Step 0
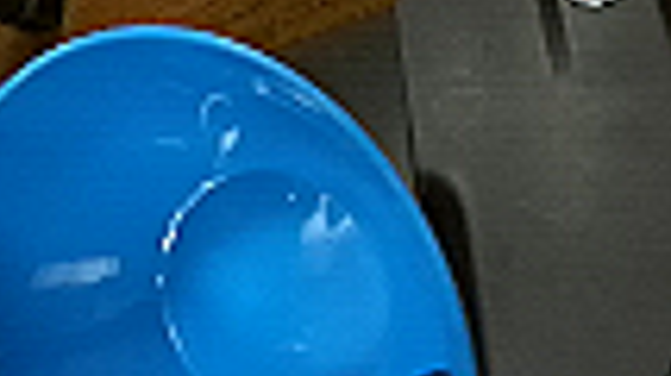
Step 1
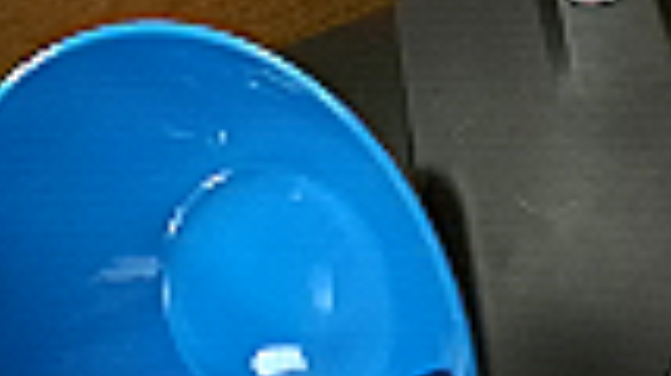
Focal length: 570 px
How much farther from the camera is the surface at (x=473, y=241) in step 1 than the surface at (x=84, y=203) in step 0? 24.9 cm
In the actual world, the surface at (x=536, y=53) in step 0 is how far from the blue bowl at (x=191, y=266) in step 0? 34.7 cm
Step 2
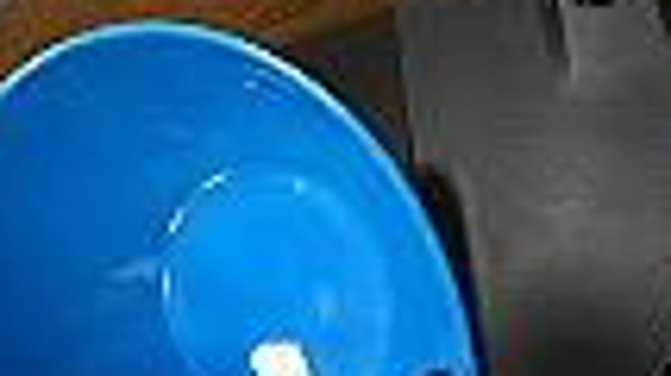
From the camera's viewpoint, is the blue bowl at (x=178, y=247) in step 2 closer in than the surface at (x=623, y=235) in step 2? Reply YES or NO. YES
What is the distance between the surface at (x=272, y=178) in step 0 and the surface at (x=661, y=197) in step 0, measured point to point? 30.6 cm
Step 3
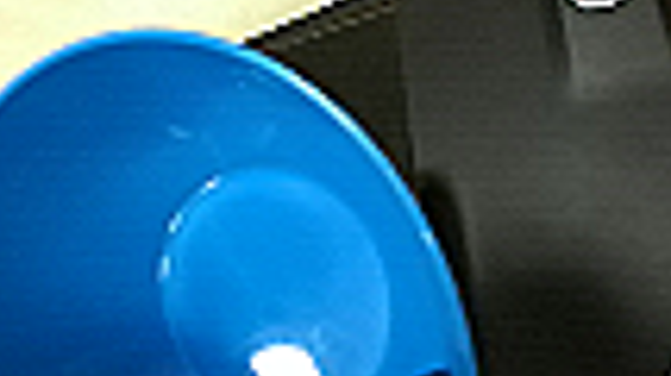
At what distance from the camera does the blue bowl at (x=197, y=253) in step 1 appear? 21.0 cm
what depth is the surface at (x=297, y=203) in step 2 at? 19.1 cm
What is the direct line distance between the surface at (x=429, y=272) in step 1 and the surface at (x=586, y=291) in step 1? 28.9 cm
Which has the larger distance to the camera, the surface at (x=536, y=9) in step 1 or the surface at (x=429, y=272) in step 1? The surface at (x=536, y=9) in step 1
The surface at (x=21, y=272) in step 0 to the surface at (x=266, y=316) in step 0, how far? 7.6 cm
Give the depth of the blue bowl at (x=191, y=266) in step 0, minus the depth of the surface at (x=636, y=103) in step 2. -19.6 cm
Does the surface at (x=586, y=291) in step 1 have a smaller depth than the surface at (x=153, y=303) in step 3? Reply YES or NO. NO
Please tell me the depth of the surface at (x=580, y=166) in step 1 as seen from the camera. 40.7 cm
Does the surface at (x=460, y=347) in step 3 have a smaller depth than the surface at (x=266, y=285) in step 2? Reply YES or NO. YES
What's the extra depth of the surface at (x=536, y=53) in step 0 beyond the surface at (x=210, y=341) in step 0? 24.3 cm
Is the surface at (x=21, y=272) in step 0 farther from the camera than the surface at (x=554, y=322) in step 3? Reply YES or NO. NO
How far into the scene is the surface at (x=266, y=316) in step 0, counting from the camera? 18.6 cm
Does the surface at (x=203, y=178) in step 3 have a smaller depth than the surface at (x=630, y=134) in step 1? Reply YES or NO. YES
